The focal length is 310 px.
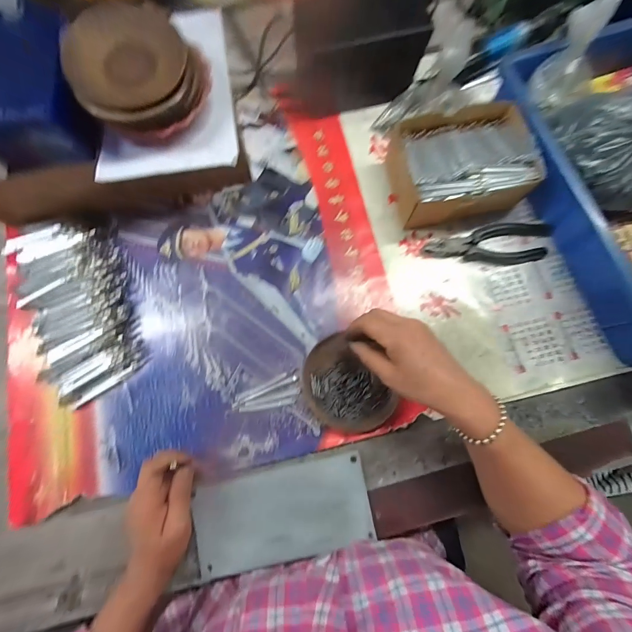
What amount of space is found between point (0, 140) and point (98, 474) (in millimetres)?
372

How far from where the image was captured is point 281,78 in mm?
474

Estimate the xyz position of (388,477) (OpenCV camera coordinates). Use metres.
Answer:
(0.086, 0.191, 0.368)

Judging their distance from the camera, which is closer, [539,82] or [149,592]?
[149,592]

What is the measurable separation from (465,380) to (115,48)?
0.480 metres

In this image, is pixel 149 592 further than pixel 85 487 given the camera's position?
No

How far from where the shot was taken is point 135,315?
41.0 cm

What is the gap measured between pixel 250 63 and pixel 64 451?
601 millimetres

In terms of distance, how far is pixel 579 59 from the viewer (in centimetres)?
38.7

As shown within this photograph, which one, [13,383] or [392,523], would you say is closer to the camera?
[392,523]

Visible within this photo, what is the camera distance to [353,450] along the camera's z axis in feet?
1.217

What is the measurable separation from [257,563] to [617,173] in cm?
62.0

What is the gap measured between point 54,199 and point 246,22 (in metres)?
0.402

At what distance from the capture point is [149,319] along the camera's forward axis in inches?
16.18

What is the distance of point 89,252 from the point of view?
41.0cm

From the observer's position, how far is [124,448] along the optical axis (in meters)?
0.376

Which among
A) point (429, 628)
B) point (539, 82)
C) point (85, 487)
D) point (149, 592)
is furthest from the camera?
point (539, 82)

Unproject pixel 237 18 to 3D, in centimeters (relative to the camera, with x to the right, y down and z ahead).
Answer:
(-12.4, -47.3, 49.3)

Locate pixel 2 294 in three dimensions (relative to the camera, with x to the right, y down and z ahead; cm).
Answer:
(-42.5, -2.9, 42.0)

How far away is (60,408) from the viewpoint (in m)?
0.382

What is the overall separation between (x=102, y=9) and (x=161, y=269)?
27.3 centimetres

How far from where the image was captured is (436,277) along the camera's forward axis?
42.1cm

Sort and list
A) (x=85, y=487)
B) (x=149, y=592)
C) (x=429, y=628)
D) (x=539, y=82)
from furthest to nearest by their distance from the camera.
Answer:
(x=539, y=82) > (x=85, y=487) > (x=149, y=592) > (x=429, y=628)
